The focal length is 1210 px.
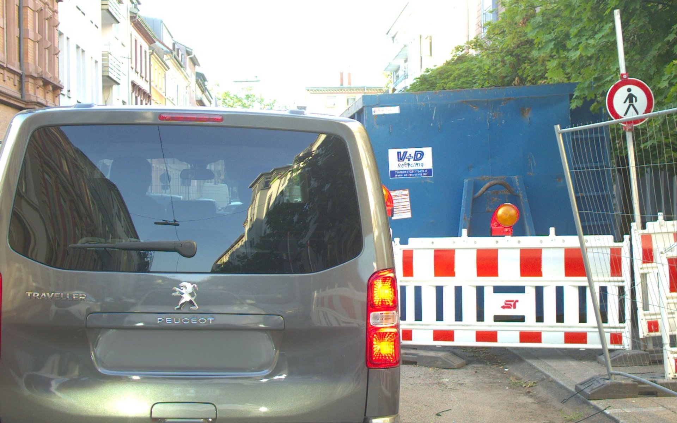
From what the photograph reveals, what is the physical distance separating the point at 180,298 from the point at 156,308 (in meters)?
0.10

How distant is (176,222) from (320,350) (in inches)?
30.4

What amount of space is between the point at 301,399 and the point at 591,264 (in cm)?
615

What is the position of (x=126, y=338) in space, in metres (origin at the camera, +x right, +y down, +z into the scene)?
(-0.83, 0.52, 4.77)

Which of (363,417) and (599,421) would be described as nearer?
(363,417)

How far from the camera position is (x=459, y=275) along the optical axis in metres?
11.0

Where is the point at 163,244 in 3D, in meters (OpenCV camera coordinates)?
(-0.68, 0.15, 4.77)

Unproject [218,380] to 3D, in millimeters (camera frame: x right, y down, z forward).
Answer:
(-466, 683, 4798)

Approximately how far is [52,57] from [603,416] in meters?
30.2

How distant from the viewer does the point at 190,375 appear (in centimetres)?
477

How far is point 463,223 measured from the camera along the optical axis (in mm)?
12201

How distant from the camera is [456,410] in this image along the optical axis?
8.79m

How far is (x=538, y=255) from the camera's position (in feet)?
35.1

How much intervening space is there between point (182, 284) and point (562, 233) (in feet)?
26.8

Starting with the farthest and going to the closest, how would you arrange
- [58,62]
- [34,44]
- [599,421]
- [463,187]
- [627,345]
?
[58,62]
[34,44]
[463,187]
[627,345]
[599,421]

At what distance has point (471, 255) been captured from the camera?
429 inches

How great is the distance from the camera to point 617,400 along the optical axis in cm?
858

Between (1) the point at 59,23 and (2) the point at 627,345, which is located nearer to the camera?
(2) the point at 627,345

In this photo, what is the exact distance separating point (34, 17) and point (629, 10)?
25.8m

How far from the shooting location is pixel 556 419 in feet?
28.1

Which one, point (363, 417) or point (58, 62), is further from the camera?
point (58, 62)

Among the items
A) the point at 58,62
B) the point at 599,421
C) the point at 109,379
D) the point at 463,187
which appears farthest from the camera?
the point at 58,62

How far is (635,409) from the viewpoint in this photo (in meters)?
8.43
